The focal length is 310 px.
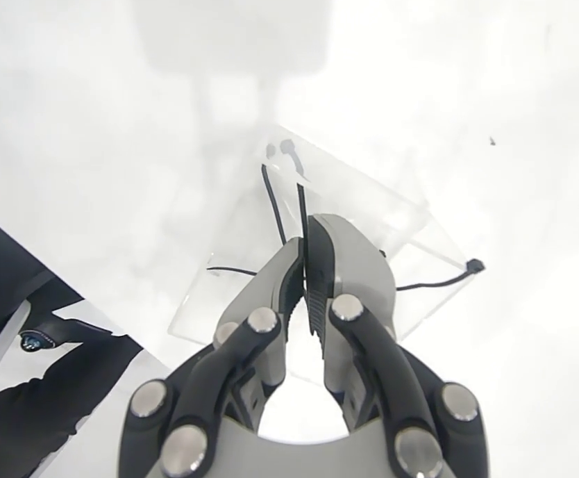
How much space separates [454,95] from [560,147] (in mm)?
55

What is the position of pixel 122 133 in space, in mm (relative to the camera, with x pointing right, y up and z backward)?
(-71, 46, -136)

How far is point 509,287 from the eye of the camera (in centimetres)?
17.1

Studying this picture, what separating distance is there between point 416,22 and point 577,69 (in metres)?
0.07

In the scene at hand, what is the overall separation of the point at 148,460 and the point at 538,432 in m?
0.33

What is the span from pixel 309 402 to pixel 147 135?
0.22m

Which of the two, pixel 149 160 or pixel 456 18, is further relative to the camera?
pixel 149 160

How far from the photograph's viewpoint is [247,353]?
0.08 meters

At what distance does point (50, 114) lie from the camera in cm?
13.4

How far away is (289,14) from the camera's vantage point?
108 millimetres

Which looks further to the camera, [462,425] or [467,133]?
[467,133]

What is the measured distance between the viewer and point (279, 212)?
0.500 ft

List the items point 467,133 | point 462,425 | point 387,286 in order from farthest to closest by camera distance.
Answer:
1. point 467,133
2. point 387,286
3. point 462,425

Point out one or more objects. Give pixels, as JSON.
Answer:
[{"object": "black zip tie", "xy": [300, 208]}, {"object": "clear block", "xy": [383, 202]}]

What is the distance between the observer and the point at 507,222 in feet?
0.49

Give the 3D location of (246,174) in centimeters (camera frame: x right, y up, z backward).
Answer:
(-1.9, 3.0, -14.3)

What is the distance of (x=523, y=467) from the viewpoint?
0.29 m

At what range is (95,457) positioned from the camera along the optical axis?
6.057ft
